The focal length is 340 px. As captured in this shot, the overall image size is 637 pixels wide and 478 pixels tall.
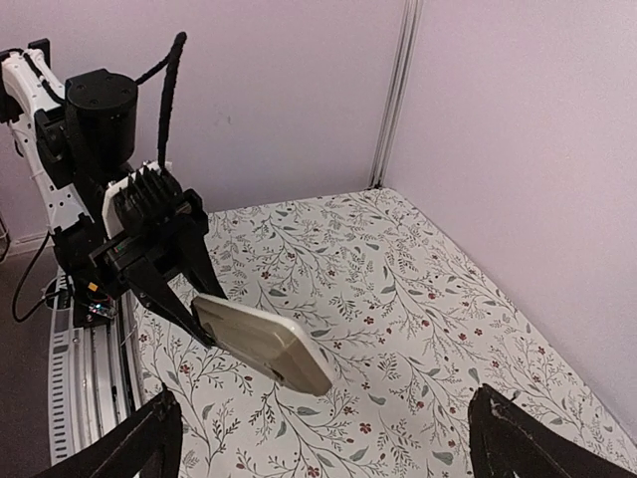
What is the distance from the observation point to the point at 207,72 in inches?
24.44

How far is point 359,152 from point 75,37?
76.7 cm

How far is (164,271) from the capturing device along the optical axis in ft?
0.832

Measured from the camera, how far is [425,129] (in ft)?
2.625

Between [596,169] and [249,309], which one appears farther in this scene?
[596,169]

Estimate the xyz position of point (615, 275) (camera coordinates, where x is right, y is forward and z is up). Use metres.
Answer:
(0.514, 0.432, -0.067)

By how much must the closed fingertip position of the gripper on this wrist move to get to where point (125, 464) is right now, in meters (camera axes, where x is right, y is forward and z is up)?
(-0.048, -0.034, -0.002)

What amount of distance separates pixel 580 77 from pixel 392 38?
48.3 centimetres

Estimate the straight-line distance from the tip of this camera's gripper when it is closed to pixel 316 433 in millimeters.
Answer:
370

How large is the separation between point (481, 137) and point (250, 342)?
2.227 feet

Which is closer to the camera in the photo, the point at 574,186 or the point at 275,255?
the point at 574,186

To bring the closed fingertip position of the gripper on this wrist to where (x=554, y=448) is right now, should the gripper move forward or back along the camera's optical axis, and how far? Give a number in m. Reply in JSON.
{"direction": "back", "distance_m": 0.041}

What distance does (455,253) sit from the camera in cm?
75.1

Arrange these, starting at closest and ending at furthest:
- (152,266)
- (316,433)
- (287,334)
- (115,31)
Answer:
(287,334)
(152,266)
(316,433)
(115,31)

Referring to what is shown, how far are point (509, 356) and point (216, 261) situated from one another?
0.582 m

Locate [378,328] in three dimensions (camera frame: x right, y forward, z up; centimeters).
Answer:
(10.0, 55.7, -15.5)

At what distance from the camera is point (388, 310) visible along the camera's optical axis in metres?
0.592

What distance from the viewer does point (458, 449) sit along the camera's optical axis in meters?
0.387

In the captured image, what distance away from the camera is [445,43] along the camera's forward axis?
2.193ft

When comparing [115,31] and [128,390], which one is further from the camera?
[115,31]

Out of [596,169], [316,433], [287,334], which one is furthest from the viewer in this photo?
[596,169]

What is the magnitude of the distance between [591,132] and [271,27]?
2.143 feet

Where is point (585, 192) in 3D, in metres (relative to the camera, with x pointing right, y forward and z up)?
(0.467, 0.467, 0.078)

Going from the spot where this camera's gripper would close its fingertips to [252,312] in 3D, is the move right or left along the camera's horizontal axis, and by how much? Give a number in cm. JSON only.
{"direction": "left", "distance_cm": 3.7}

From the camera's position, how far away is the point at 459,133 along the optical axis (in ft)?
2.327

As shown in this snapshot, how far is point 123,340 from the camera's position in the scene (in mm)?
465

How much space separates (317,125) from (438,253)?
428 millimetres
